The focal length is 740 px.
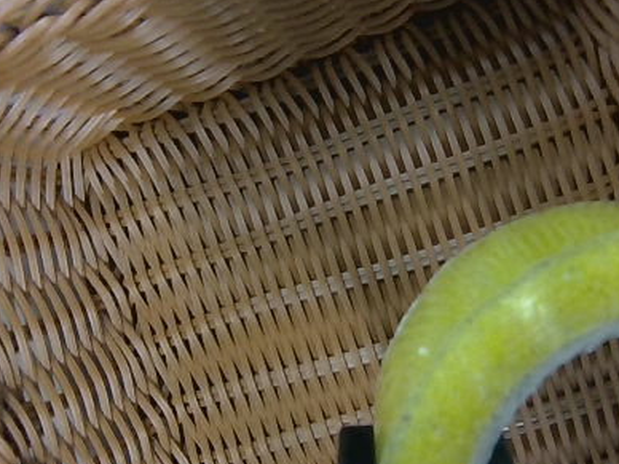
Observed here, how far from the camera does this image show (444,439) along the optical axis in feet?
0.423

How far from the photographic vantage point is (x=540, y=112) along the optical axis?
0.801 feet

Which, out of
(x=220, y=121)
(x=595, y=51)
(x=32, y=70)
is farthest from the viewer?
(x=220, y=121)

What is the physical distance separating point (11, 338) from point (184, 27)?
0.112 metres

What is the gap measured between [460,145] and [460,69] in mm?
26

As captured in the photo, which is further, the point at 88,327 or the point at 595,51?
the point at 88,327

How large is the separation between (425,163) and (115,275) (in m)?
0.115

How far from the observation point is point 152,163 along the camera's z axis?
262 mm

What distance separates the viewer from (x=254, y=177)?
0.257m

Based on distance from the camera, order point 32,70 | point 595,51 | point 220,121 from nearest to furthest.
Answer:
point 32,70
point 595,51
point 220,121

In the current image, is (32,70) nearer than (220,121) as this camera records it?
Yes

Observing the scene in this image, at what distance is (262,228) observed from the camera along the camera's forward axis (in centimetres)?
25.9

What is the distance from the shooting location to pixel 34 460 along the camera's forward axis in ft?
0.777

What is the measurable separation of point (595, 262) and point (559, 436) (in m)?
0.146

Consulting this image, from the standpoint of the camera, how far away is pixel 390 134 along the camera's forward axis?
0.250 meters

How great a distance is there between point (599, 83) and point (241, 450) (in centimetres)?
17.8

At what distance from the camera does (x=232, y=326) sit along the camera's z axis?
10.43 inches

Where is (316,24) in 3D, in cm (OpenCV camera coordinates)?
(0.2, -6.5, 22.9)

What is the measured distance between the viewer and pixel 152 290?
0.267m

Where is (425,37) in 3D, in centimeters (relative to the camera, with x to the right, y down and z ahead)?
(3.9, -6.6, 24.5)

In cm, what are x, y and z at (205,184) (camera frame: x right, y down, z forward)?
(-3.6, -1.7, 26.0)

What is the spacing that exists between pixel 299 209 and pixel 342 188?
1.7 centimetres

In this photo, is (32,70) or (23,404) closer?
(32,70)
